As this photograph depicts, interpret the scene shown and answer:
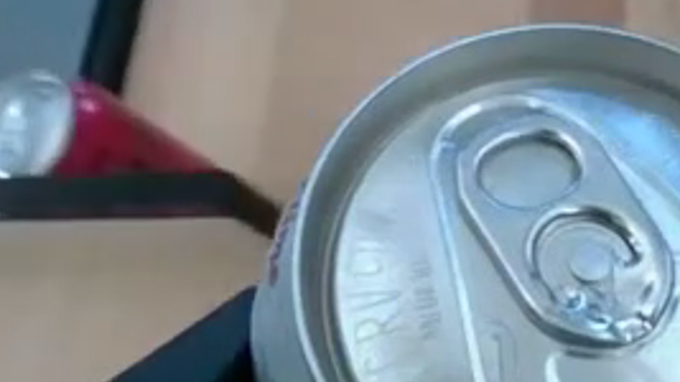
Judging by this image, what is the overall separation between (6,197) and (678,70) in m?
0.273

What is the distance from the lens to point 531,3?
0.401 meters

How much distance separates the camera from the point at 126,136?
1.102 ft

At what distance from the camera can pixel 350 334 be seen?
0.076m

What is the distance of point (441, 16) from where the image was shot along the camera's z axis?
0.421 m

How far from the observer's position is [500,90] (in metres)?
0.087

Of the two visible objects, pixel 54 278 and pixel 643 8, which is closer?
pixel 643 8

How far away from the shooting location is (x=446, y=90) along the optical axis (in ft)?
0.286

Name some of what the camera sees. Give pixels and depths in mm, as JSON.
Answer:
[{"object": "can", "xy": [576, 322], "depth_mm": 71}]

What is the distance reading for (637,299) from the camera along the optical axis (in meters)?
0.071

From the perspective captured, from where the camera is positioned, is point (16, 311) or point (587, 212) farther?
point (16, 311)

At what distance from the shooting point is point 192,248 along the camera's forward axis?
432 mm

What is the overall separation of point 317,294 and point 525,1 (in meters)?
0.354

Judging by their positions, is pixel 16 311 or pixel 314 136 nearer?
pixel 314 136

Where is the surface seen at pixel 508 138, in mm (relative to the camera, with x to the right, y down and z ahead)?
(17, -5, 82)

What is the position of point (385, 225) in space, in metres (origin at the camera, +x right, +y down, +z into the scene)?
(0.005, 0.003, 0.080)

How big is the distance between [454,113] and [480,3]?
344 mm

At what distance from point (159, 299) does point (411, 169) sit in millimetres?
367
